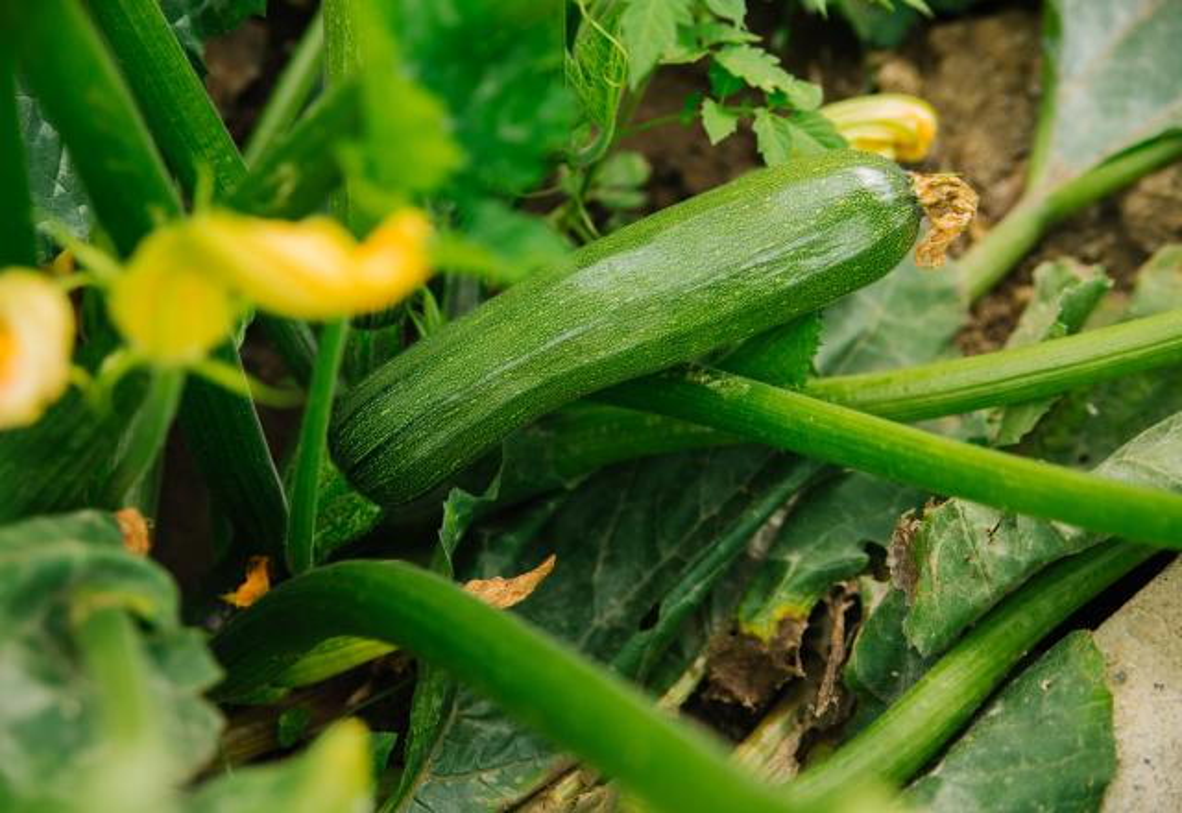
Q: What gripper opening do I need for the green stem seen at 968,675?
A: about 1.9cm
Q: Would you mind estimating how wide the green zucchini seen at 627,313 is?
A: about 4.5cm
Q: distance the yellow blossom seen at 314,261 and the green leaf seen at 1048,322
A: about 41.1cm
